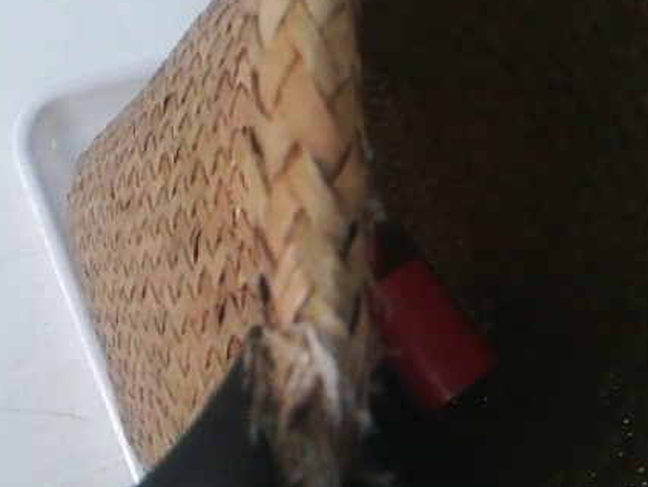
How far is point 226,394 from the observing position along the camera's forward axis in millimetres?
91

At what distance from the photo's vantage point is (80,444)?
319 mm

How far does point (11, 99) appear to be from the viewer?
13.74 inches

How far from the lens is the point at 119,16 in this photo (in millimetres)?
380

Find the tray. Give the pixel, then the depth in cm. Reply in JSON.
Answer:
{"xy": [43, 151], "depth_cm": 33.6}

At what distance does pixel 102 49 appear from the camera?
1.217ft

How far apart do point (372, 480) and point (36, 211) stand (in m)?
0.282

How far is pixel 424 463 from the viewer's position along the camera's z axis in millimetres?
80

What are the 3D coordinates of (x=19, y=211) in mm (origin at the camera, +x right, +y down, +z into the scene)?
(-136, -14, 336)

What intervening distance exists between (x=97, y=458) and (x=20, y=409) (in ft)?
0.122

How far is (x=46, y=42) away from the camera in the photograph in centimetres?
36.4

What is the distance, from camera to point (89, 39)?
0.371 meters

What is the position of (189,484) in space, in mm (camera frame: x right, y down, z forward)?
(-13, 23, 75)

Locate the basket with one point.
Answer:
(197, 243)
